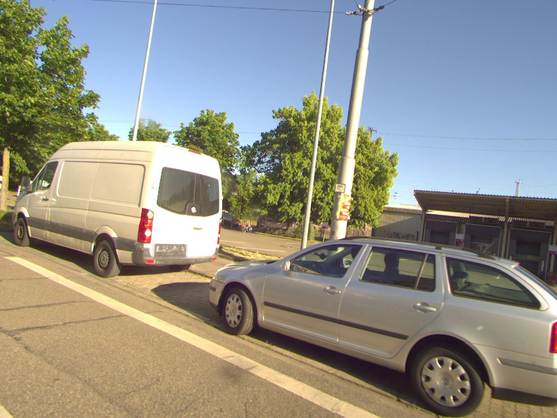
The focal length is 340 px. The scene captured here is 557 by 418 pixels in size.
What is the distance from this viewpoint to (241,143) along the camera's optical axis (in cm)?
3812

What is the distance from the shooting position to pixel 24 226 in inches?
341

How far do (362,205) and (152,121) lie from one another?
2610 cm

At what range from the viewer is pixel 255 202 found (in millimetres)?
32550

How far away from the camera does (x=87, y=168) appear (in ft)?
24.4

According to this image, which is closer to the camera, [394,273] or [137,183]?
[394,273]

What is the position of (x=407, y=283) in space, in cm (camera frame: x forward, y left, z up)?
(472, -182, -101)

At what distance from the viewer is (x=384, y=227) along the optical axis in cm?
3661

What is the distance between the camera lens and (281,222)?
3316 cm

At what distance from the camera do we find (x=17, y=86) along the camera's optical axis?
37.1 feet

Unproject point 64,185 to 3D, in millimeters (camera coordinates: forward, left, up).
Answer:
(7785, 4665, 481)

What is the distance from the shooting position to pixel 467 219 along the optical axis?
26916mm

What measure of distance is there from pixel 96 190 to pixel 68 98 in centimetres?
638

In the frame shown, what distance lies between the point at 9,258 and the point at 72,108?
6.55 m

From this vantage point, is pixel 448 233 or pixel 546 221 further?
pixel 448 233

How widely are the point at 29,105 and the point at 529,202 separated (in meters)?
26.6

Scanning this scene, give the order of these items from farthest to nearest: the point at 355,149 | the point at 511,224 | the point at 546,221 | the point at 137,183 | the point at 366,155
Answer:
the point at 366,155, the point at 511,224, the point at 546,221, the point at 355,149, the point at 137,183

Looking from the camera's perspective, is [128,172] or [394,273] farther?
[128,172]

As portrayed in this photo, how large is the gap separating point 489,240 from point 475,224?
1555 millimetres

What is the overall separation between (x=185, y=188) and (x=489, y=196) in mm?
21857

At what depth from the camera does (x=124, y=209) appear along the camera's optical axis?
647cm

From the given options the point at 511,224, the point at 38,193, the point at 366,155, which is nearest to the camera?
the point at 38,193

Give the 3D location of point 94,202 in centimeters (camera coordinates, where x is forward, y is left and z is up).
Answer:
(702, 363, 12)
